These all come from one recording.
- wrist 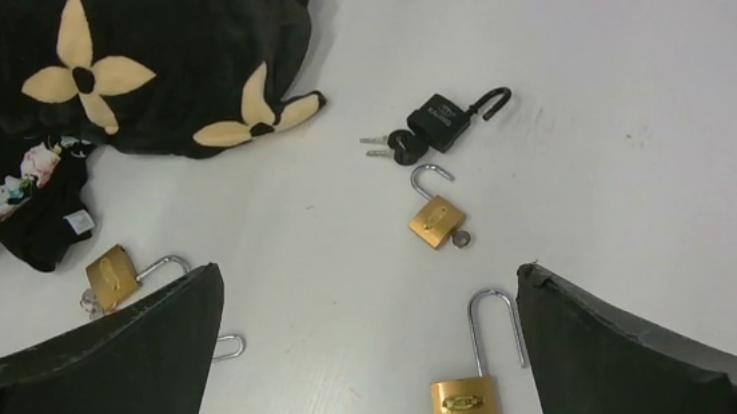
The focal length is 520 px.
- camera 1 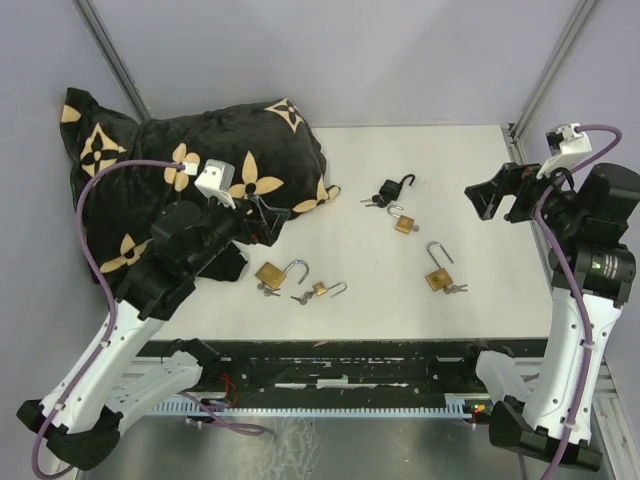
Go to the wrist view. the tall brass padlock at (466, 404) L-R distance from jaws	Right 8.4 cm.
